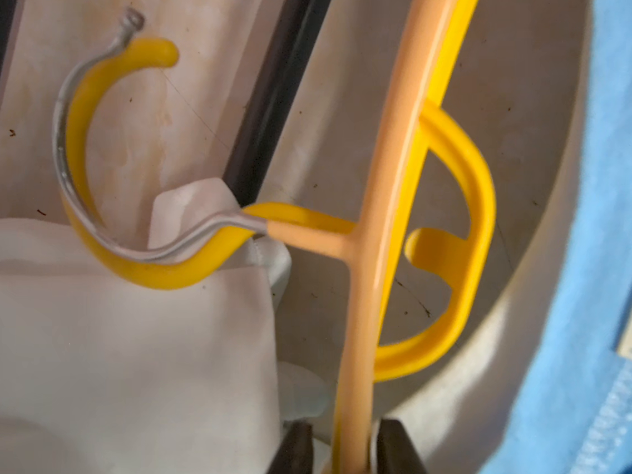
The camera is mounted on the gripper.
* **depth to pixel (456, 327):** 9 cm
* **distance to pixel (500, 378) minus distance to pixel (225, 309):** -7 cm
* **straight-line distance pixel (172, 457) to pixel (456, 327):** 14 cm
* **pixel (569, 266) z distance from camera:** 8 cm
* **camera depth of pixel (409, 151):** 7 cm
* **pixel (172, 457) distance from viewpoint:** 17 cm
